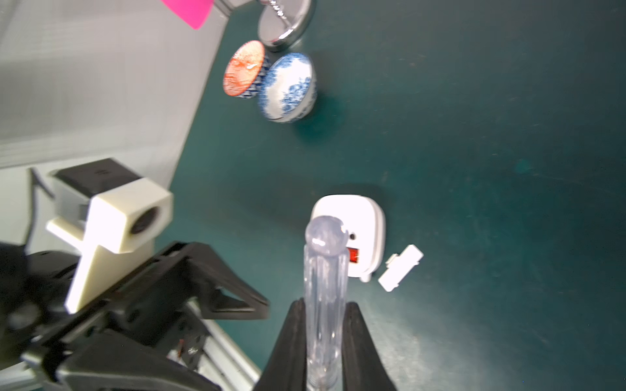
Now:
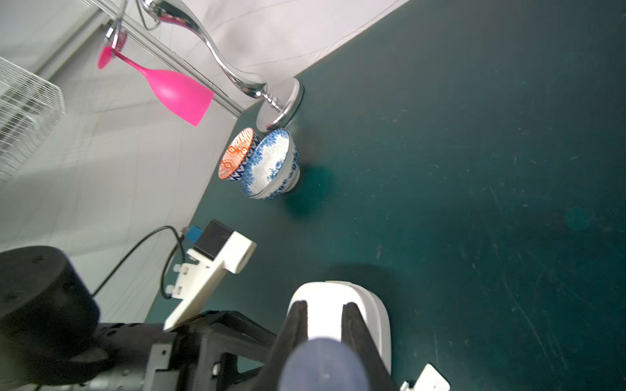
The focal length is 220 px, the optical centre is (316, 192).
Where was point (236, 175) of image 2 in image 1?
[246, 93]
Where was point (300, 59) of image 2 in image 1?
out of view
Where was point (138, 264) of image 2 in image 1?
[139, 171]
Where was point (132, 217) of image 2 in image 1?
[126, 124]
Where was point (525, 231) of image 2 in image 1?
[489, 171]
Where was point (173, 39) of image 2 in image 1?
out of view
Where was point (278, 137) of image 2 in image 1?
[294, 60]
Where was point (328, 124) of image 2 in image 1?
[344, 53]
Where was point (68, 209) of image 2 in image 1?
[55, 109]
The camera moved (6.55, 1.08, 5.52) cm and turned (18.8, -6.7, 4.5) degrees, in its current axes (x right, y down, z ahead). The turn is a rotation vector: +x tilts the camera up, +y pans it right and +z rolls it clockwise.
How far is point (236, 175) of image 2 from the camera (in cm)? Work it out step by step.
In image 1: (246, 93)
Lens distortion: small, but non-square pixels can throw off triangulation
Depth ~ 44.2 cm
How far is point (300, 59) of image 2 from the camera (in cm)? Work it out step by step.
In image 1: out of view, so can't triangulate
Depth ~ 55.1 cm
